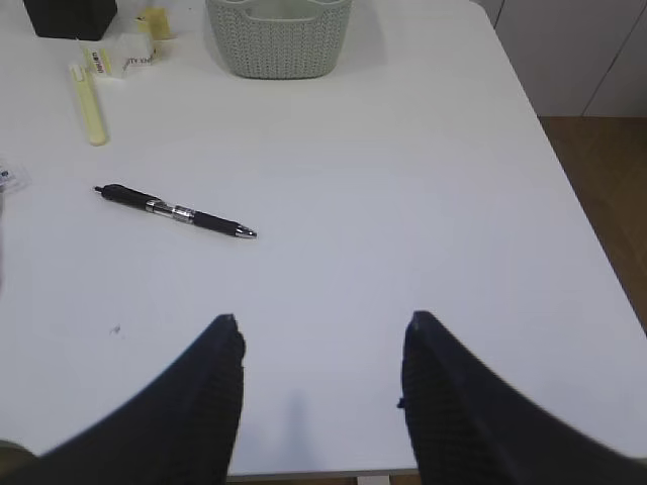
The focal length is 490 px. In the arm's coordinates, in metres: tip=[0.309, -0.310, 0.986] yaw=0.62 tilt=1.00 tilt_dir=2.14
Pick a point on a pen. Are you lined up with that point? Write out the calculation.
Pen: pixel (115, 192)
Spot straight below the gripper: (291, 460)
Error right in the picture ≈ -0.151 m
Error up in the picture ≈ 0.211 m
Picture right, in the arm's axes = (cos(yaw), sin(yaw)) = (cos(0.62), sin(0.62)) = (0.814, 0.581)
Picture up, in the arm's axes = (-sin(yaw), cos(yaw)) = (-0.581, 0.814)
Move = error right × picture right + error up × picture up = -0.151 × (0.814, 0.581) + 0.211 × (-0.581, 0.814) = (-0.246, 0.084) m
Target = tip + move = (0.309, -0.310) + (-0.246, 0.084) = (0.063, -0.226) m
Distance to move = √((-0.246)² + 0.084²) = 0.260 m
Lined up (within 0.02 m)? 0.260 ≥ 0.02, so no
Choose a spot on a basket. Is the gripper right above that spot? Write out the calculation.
Basket: pixel (268, 39)
Spot straight below the gripper: (291, 460)
Error right in the picture ≈ -0.029 m
Error up in the picture ≈ 0.383 m
Picture right, in the arm's axes = (cos(yaw), sin(yaw)) = (cos(0.62), sin(0.62)) = (0.814, 0.581)
Picture up, in the arm's axes = (-sin(yaw), cos(yaw)) = (-0.581, 0.814)
Move = error right × picture right + error up × picture up = -0.029 × (0.814, 0.581) + 0.383 × (-0.581, 0.814) = (-0.246, 0.295) m
Target = tip + move = (0.309, -0.310) + (-0.246, 0.295) = (0.063, -0.015) m
Distance to move = √((-0.246)² + 0.295²) = 0.384 m
Lined up (within 0.02 m)? 0.384 ≥ 0.02, so no
